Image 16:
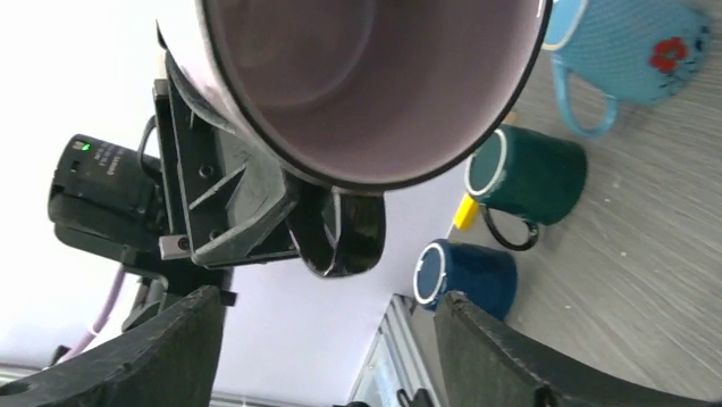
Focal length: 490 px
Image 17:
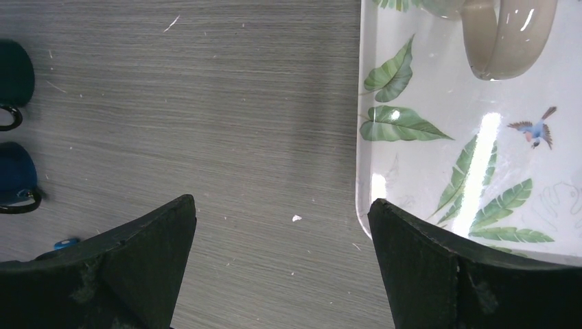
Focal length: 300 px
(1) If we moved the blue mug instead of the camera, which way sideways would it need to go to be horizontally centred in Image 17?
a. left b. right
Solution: b
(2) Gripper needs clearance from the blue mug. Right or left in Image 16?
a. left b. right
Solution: a
